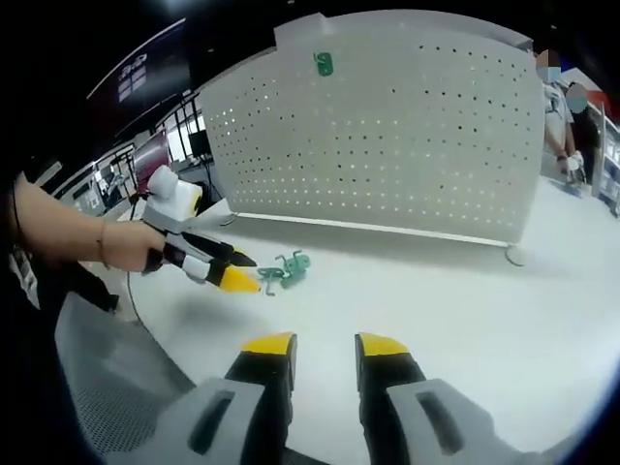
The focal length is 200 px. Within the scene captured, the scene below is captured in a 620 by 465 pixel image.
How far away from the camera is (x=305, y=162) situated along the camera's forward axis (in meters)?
0.371

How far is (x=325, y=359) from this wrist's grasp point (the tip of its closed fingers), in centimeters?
10.9

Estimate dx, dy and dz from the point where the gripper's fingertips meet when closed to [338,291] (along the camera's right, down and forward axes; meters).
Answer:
(0.011, 0.020, 0.156)

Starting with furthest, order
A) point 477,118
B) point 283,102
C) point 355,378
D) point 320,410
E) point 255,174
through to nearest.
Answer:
1. point 255,174
2. point 283,102
3. point 477,118
4. point 355,378
5. point 320,410

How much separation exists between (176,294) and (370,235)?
0.396m

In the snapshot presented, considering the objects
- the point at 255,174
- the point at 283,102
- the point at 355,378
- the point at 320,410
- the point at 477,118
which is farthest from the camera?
the point at 255,174

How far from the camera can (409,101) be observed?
236 mm

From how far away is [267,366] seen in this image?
0.220ft

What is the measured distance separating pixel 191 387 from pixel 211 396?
8.82 inches

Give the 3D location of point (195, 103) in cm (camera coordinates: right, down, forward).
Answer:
(-322.9, -341.1, 357.2)

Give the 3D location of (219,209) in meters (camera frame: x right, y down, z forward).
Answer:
(-0.348, -0.095, 0.622)

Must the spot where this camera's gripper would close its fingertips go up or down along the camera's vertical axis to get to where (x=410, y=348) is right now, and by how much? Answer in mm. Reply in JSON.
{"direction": "down", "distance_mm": 69}

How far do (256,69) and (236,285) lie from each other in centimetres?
38.9

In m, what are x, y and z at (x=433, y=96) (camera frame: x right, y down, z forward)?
(0.163, -0.209, 0.215)

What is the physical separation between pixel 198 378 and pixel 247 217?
426mm

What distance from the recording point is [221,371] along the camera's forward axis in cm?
19.0

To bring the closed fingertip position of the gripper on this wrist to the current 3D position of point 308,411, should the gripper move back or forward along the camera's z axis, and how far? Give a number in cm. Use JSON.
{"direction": "forward", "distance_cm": 2.2}

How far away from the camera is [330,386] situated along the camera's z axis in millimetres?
172

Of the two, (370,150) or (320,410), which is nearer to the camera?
(320,410)

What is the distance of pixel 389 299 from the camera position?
0.256 metres

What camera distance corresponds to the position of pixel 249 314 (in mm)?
266

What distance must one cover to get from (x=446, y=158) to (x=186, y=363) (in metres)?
0.489

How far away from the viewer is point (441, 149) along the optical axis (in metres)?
0.259

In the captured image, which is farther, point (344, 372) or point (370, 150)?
point (370, 150)

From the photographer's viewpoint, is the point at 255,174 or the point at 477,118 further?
the point at 255,174

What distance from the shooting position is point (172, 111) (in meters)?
3.734

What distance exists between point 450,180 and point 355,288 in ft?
0.764
